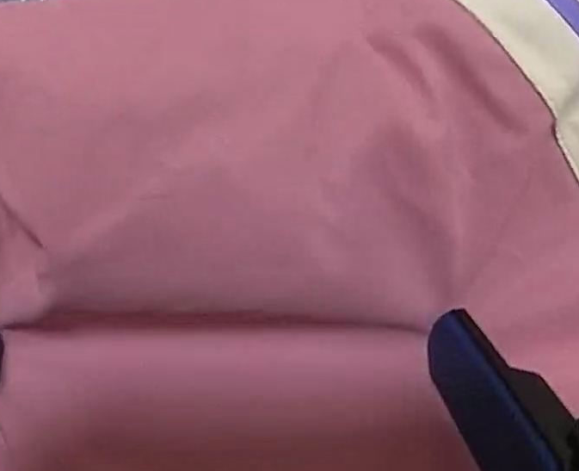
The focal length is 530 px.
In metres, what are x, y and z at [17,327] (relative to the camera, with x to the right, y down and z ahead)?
(-0.059, 0.022, 0.105)

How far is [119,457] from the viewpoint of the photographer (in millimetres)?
95

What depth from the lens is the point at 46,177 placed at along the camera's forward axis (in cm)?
9.7

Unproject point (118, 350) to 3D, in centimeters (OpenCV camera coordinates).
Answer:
(-3.5, 2.5, 10.5)

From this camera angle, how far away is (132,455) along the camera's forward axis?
9.6cm

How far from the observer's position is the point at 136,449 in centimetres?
9.6

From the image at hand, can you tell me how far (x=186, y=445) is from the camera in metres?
0.098

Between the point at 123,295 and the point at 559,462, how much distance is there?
0.086 meters

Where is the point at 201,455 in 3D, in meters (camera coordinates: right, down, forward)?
(-0.016, 0.044, 0.097)

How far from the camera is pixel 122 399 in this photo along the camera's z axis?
0.330ft

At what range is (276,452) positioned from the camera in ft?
0.326

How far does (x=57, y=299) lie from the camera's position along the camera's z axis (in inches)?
4.01

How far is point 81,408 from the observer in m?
0.099

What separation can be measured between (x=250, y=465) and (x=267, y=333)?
0.028 metres
